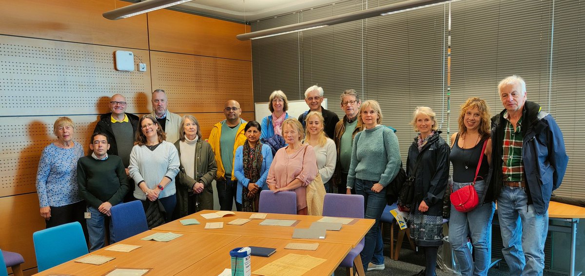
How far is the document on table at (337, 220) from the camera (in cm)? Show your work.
Edges: (319, 218), (352, 221)
Real size ≈ 26.2 cm
Apparent size = sqrt((352 - 319)^2 + (221 - 218)^2) = 33 px
Focal length ≈ 380 px
Depth = focal length * real size / apparent size = 380 * 26.2 / 33 = 301.7 cm
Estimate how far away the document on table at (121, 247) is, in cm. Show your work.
Edges: (104, 249), (141, 246)
Real size ≈ 24.7 cm
Apparent size = sqrt((141 - 104)^2 + (249 - 246)^2) = 37 px
Depth = focal length * real size / apparent size = 380 * 24.7 / 37 = 253.7 cm
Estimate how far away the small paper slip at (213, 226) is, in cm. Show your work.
Edges: (204, 225), (223, 225)
Real size ≈ 15.0 cm
Apparent size = 223 - 204 = 19 px
Depth = focal length * real size / apparent size = 380 * 15.0 / 19 = 300.0 cm
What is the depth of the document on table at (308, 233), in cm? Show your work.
Edges: (292, 233), (326, 234)
Real size ≈ 23.6 cm
Apparent size = sqrt((326 - 292)^2 + (234 - 233)^2) = 34 px
Depth = focal length * real size / apparent size = 380 * 23.6 / 34 = 263.8 cm
